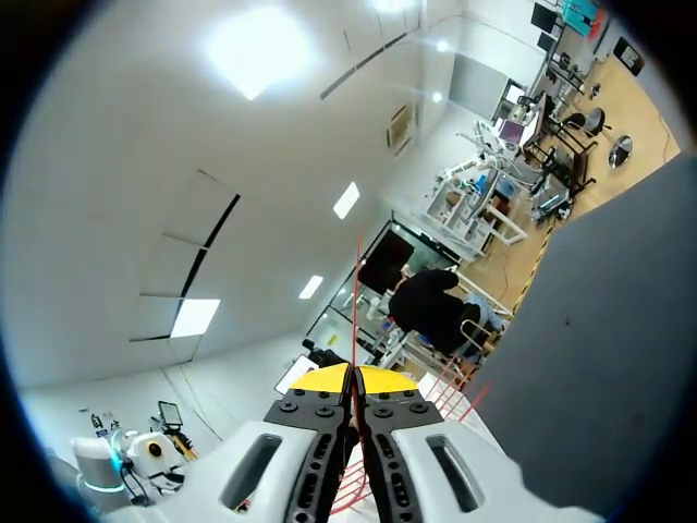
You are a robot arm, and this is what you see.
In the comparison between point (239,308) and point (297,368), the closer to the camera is point (297,368).
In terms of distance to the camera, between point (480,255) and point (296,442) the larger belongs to point (480,255).
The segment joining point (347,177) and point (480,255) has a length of 3.05 metres.
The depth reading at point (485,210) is 3.96 metres.
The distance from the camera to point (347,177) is 3.39 metres.
